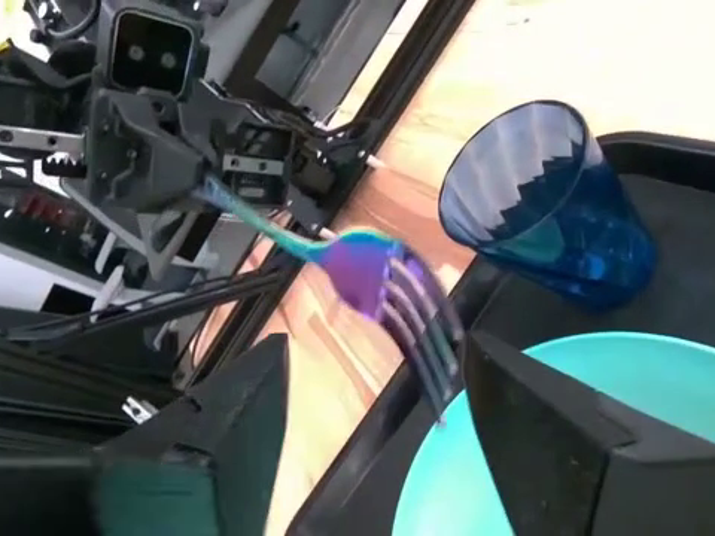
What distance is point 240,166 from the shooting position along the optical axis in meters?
0.303

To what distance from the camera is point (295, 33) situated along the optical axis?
122.73 inches

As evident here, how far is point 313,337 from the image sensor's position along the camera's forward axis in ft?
1.759

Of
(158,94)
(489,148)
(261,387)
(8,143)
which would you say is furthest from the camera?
(489,148)

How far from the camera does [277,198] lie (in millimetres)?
320

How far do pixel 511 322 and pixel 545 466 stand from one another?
29.3 centimetres

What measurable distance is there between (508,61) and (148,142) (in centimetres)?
39.4

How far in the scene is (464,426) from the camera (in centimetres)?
31.3

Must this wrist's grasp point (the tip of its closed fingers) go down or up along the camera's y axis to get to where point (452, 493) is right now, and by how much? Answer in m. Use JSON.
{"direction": "down", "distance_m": 0.125}

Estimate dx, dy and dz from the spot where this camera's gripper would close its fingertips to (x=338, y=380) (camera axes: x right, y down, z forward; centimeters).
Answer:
(-2.4, 9.1, 36.3)

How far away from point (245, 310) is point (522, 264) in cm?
46.3

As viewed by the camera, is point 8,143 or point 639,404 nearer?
point 8,143

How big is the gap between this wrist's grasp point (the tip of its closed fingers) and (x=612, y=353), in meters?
0.205

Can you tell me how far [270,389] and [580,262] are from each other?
8.88 inches

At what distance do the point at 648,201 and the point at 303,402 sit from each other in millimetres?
355

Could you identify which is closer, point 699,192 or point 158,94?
point 158,94

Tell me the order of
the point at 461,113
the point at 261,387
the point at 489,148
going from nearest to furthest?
the point at 261,387
the point at 489,148
the point at 461,113

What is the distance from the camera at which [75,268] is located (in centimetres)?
303.4

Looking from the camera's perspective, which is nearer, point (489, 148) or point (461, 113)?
point (489, 148)

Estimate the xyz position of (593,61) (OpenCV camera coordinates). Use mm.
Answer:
(195, -171, 406)

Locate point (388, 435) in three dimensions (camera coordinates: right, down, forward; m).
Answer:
(0.024, 0.134, 0.387)

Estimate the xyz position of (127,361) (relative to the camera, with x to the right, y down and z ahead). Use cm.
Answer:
(-29.6, 12.0, 60.3)

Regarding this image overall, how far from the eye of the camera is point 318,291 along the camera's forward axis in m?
0.571

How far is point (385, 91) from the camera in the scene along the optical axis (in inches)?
24.82

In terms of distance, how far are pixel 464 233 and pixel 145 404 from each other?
1.642 feet

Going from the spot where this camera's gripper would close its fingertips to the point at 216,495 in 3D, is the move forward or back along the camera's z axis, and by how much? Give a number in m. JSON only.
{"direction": "back", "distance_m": 0.051}

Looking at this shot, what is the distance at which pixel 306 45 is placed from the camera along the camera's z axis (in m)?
3.187
